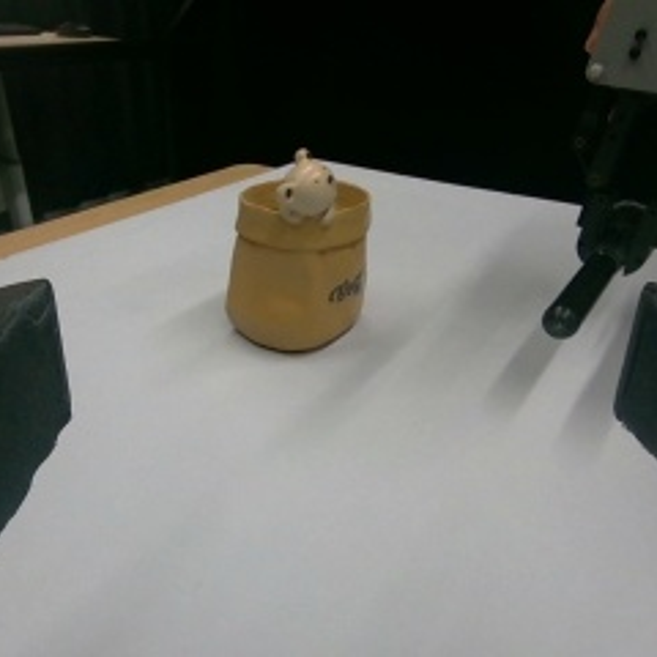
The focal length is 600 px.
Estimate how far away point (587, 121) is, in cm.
32.0
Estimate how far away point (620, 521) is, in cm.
22.8
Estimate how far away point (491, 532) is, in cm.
22.2
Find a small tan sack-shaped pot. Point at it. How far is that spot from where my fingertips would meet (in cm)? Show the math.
Where the fingertips would meet: at (327, 303), depth: about 10.8 cm
Small tan sack-shaped pot: at (294, 299), depth: about 31.4 cm
Forward = object depth - fingertip depth = 31.4 - 10.8 = 20.6 cm
Right of the fingertips: about -0.8 cm
Down from the fingertips: about -1.1 cm
Straight-line distance = sqrt(forward^2 + right^2 + down^2) = sqrt(20.6^2 + (-0.8)^2 + (-1.1)^2) = 20.6 cm
